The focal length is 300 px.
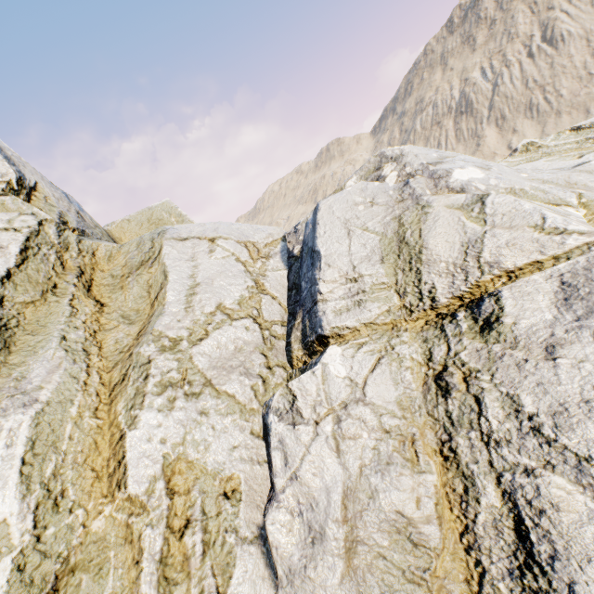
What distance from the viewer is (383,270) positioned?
4961mm

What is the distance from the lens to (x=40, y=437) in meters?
3.68

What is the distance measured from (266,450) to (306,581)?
1.59 m

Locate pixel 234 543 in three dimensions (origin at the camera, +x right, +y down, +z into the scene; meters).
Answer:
(-0.78, 3.07, 3.70)

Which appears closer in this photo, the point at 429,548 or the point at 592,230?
the point at 429,548

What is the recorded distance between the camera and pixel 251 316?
625 cm

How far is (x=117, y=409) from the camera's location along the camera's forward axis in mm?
4477

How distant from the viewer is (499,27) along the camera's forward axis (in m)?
57.7

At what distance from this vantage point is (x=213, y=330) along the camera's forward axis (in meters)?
5.70

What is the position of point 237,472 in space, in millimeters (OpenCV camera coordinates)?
(-857, 2519, 4254)

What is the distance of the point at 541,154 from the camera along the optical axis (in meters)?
16.5

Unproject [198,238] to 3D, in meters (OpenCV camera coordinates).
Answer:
(-2.41, -1.42, 7.25)

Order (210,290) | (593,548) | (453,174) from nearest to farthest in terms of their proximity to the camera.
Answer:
(593,548)
(453,174)
(210,290)

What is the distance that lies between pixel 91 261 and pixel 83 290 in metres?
0.93

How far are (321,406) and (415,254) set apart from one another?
279 cm

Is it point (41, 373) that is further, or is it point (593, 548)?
point (41, 373)

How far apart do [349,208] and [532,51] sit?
68405mm

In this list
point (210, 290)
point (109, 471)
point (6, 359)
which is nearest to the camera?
point (109, 471)

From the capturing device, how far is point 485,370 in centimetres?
351

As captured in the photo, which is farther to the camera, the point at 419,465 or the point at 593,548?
the point at 419,465

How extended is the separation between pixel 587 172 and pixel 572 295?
419 cm

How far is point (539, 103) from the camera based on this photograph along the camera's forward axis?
4425cm

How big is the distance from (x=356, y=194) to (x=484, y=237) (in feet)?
8.24
